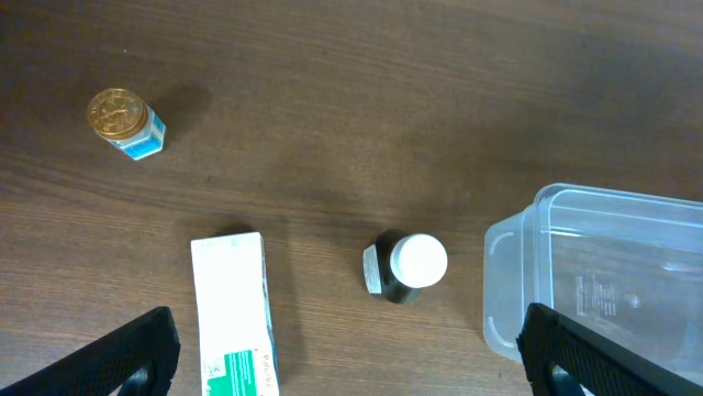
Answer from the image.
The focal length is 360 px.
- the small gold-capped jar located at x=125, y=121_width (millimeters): 38
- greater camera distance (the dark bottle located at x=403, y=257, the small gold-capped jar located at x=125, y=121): small gold-capped jar
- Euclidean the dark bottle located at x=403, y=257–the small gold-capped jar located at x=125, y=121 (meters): 0.225
